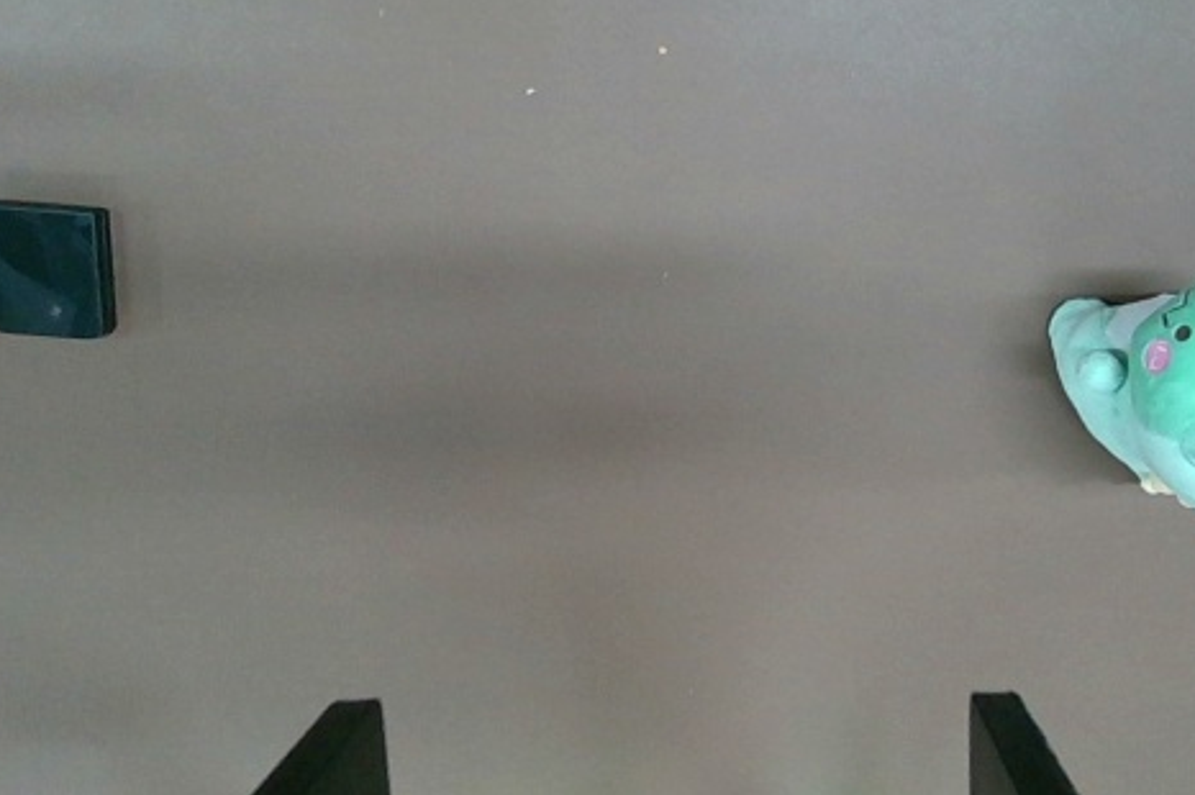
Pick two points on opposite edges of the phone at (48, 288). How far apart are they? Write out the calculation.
True size ≈ 8.4 cm
Edges: (44, 203), (51, 336)
Apparent size = √((51 - 44)² + (336 - 203)²) = 133 px
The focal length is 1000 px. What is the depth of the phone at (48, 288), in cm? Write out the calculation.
Distance = focal length · true size / apparent size = 1000 · 8.4 / 133 = 63.2 cm
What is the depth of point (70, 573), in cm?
68.4
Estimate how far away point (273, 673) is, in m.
0.700
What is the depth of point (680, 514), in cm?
66.2
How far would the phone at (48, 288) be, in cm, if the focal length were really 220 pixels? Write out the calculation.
Distance = focal length · true size / apparent size = 220 · 8.4 / 133 = 13.9 cm
